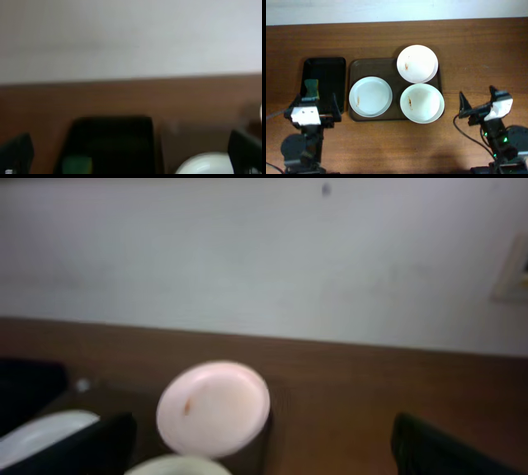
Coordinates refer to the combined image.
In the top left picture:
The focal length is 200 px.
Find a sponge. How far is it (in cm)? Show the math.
Pixel: (77, 165)
Edge pixels: (62, 167), (91, 167)
Size in the image = 91 − 62 = 29 px
Real size ≈ 5.4 cm
Distance = focal length × real size / size in the image = 200 × 5.4 / 29 = 37.2 cm
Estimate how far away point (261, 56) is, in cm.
61.7
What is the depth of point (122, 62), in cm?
64.0
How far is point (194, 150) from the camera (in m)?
0.41
